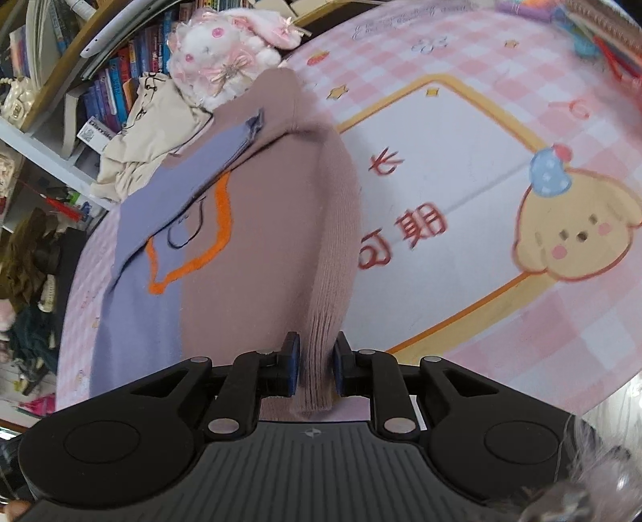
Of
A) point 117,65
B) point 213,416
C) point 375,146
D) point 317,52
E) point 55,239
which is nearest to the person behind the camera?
point 213,416

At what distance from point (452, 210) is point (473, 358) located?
0.088 meters

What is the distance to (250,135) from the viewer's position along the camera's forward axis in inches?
11.79

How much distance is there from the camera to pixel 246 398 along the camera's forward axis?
0.067 m

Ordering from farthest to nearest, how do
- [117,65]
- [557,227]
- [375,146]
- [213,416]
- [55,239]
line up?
1. [55,239]
2. [117,65]
3. [375,146]
4. [557,227]
5. [213,416]

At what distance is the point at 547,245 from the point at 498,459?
134 millimetres

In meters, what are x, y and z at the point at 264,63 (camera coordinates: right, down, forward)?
(-0.076, -0.329, 0.396)

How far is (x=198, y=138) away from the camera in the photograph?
0.419m

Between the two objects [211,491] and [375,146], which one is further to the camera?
[375,146]

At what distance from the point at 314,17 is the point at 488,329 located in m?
0.552

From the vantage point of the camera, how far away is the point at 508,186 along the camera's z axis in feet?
0.490

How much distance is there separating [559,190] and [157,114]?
0.602 meters

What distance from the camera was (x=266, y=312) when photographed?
180 mm

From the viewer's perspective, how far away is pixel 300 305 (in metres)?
0.168

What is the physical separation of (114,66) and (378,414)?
28.35 inches

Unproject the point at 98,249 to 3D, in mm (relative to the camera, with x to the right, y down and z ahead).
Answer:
(-474, -40, 543)

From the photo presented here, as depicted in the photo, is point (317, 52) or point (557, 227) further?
point (317, 52)

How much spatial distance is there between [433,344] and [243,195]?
0.692 feet

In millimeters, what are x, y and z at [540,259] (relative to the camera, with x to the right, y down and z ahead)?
(121, -5, 125)

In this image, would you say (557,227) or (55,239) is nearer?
(557,227)

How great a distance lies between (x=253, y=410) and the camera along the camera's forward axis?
64 mm

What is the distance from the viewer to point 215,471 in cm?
4.2

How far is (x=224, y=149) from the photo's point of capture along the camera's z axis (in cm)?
32.2
